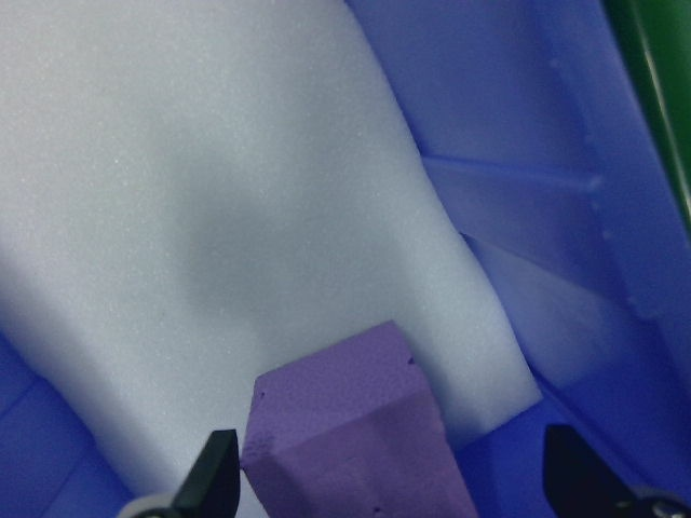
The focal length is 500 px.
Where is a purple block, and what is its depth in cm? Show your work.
Pixel: (356, 432)
Edge pixels: (252, 486), (440, 416)
Size in pixels = sqrt((440 - 252)^2 + (486 - 416)^2) = 201 px
Physical size: about 5.9 cm
Distance = focal length * physical size / size in pixels = 500 * 5.9 / 201 = 14.7 cm
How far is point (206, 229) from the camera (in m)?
0.191
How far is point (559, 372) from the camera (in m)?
0.175
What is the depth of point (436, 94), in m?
0.141
